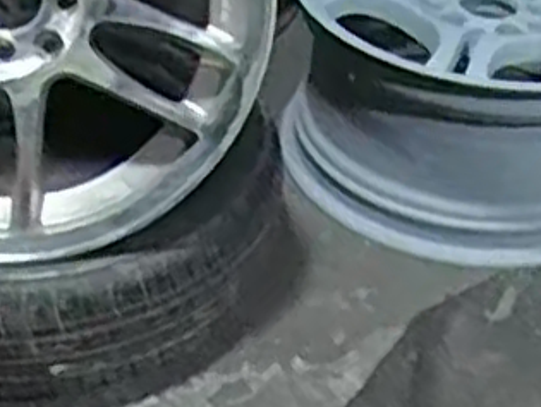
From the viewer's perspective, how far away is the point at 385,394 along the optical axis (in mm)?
1027

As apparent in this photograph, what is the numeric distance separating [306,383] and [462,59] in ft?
1.252

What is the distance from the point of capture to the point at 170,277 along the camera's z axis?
3.174 ft

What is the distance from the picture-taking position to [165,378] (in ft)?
3.374

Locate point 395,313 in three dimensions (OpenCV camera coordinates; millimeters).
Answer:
(132, 116, 1124)

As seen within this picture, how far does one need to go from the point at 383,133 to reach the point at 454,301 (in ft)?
0.680

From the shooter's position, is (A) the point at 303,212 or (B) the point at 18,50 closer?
(B) the point at 18,50

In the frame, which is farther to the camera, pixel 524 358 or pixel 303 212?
pixel 303 212

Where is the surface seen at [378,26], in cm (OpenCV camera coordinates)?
(12.8, -21.0, 126.1)

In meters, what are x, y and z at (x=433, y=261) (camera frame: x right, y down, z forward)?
(0.185, 0.066, 1.205)

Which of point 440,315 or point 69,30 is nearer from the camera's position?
point 69,30

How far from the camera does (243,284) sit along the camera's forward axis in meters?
1.031

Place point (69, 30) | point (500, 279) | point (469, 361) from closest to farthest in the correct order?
point (69, 30) < point (469, 361) < point (500, 279)

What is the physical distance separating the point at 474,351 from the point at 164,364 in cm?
31.4

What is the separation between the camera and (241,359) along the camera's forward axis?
1.044 m

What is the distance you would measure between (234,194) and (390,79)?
0.245m

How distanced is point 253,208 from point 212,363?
0.160 m

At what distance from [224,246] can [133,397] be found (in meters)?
0.174

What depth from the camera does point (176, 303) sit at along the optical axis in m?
0.979

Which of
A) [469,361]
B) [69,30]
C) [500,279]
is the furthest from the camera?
[500,279]

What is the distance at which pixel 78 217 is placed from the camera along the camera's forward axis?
37.62 inches

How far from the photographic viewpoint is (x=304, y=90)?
1407 millimetres

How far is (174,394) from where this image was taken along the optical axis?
1020 mm
